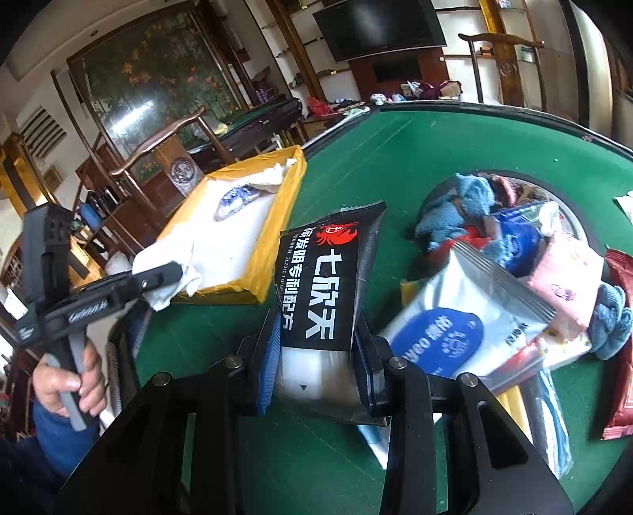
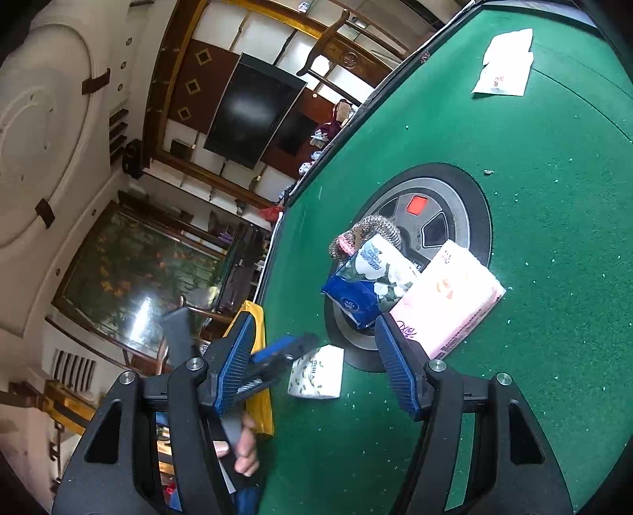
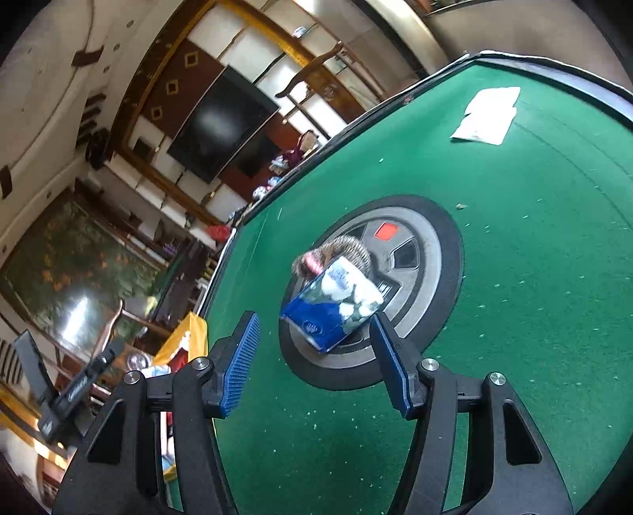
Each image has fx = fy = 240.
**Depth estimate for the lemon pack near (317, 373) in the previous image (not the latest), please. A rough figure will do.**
213 mm

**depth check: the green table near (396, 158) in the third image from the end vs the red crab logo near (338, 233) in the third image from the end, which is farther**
the green table

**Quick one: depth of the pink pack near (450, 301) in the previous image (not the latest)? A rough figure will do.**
127 mm

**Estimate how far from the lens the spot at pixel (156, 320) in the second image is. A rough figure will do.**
2653 mm

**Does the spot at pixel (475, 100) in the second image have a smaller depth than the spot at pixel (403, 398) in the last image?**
nope

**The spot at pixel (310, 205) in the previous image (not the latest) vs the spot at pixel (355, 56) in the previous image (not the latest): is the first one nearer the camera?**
yep

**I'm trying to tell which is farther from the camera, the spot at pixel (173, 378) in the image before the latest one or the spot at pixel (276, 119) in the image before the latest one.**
the spot at pixel (276, 119) in the image before the latest one

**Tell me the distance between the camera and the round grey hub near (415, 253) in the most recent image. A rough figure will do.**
212 mm

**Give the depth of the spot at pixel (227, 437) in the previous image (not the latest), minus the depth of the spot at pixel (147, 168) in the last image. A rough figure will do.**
-2231 mm

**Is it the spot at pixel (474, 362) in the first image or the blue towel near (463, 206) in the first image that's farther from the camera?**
the blue towel near (463, 206) in the first image

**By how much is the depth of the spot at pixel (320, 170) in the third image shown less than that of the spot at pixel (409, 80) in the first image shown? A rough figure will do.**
1263 mm

